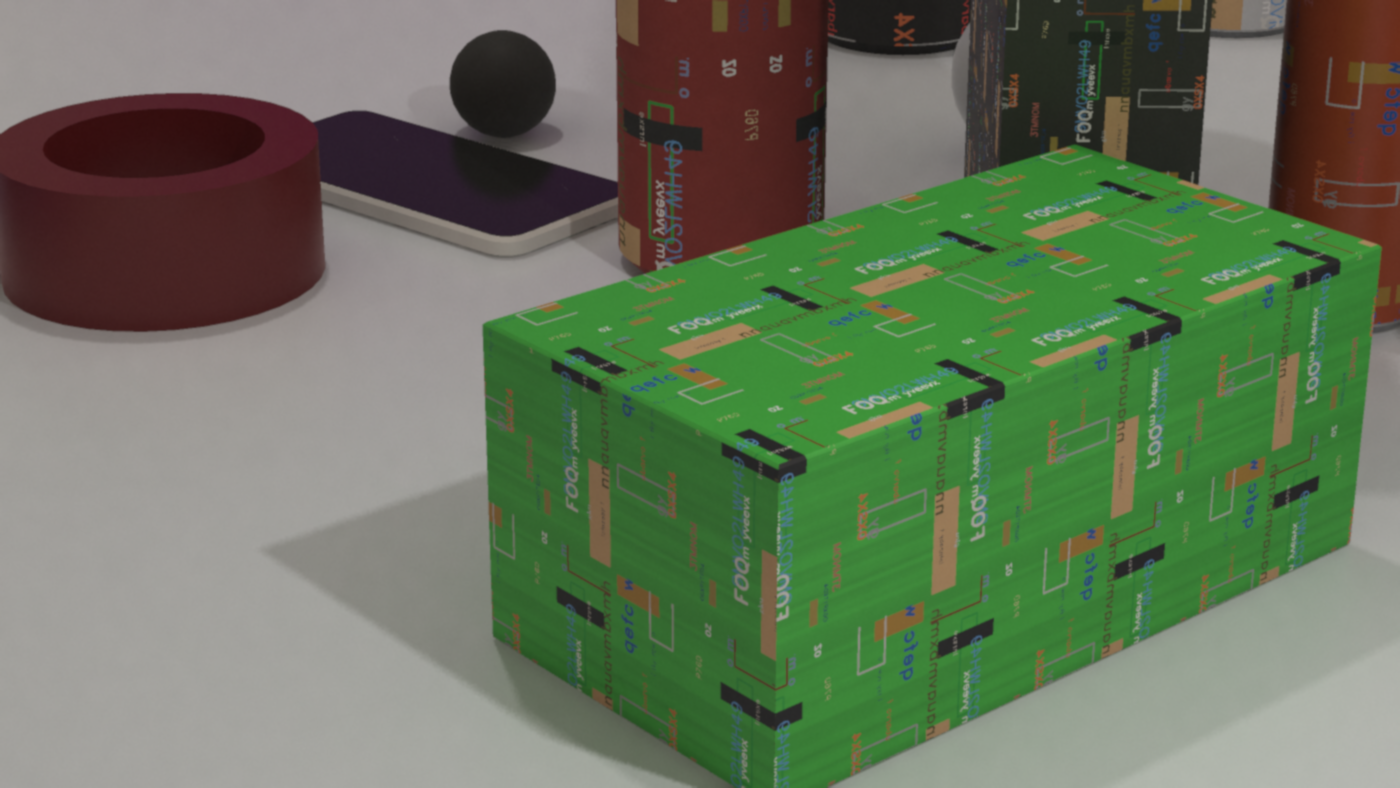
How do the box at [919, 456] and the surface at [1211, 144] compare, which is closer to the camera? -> the box at [919, 456]
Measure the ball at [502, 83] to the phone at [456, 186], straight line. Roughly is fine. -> ~0.07 m
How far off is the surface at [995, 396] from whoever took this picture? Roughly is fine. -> ~0.66 m
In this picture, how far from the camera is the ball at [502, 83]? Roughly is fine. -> ~1.09 m
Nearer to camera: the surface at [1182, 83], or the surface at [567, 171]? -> the surface at [1182, 83]
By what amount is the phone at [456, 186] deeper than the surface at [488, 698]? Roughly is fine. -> ~0.33 m
